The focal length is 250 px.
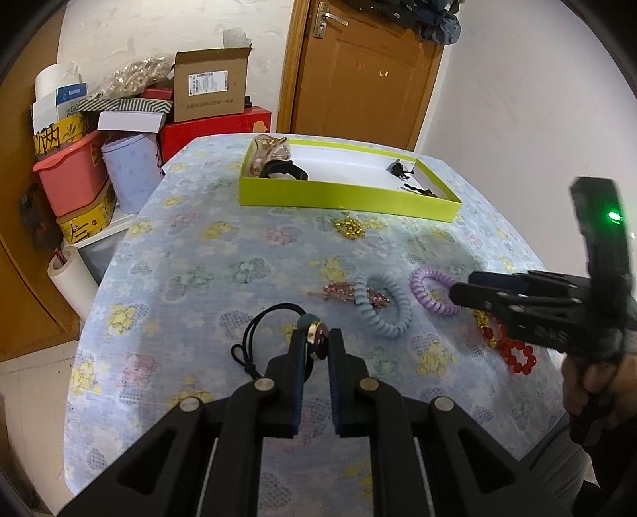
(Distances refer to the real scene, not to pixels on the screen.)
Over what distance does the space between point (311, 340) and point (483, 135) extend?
1.47 metres

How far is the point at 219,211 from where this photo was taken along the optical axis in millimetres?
234

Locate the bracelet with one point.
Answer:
(517,371)

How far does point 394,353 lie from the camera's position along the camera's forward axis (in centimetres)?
15.4

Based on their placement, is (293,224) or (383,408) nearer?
(383,408)

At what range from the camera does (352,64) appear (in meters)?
0.78

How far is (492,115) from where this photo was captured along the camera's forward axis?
2.747ft

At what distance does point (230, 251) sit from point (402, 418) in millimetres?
179

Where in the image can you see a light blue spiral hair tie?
[384, 331]

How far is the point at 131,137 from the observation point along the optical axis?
47.1cm

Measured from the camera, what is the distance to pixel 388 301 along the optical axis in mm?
181

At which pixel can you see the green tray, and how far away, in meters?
(346,198), 0.255 meters

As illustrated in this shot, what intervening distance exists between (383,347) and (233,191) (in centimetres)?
23.1

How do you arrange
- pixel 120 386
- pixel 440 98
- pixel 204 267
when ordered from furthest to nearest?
pixel 440 98 → pixel 204 267 → pixel 120 386

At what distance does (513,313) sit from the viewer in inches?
4.19

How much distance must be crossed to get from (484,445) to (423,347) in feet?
0.39

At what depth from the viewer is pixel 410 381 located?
140mm

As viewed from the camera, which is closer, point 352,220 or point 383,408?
point 383,408

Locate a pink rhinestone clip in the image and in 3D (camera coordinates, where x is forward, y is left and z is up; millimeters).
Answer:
(339,290), at (182, -18, -13)

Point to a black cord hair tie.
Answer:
(278, 306)

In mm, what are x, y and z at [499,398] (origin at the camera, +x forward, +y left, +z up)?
(131, -144, -98)

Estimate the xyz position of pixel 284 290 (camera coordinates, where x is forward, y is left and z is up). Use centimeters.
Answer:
(17.9, 2.2, -1.3)

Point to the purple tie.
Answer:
(417, 286)
